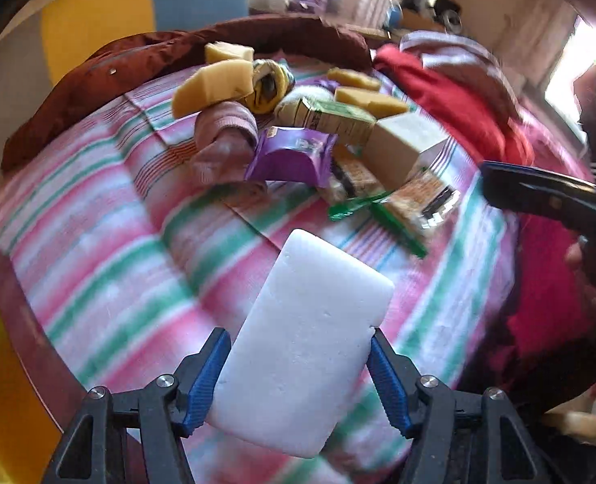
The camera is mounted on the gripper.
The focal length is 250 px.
> Estimate the distance that separates the point at (366,69) and the white foam block at (309,338).
About 573 mm
> If you measured from the camera, would the point at (323,320) or the point at (433,231) be closer?
The point at (323,320)
> Give the pixel coordinates of a striped cloth.
(110,265)
> Between the point at (361,228) and the point at (97,317), which is further from where the shot was taken?
The point at (361,228)
